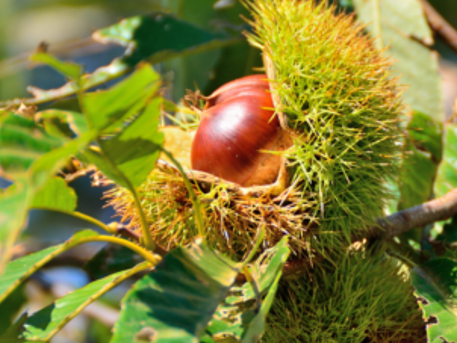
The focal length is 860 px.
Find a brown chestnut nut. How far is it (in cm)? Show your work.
Location: (239, 133)
Endpoints: (232, 182), (247, 76)
Size in the image = √((247 - 232)² + (182 - 76)²) = 107 px
Physical size ≈ 2.4 cm
Depth = focal length · physical size / size in the image = 860 · 2.4 / 107 = 19.3 cm
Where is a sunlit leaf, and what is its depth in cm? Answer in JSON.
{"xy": [400, 29], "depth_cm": 26.9}
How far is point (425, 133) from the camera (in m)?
0.25
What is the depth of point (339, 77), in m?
0.20
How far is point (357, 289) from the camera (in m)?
0.19
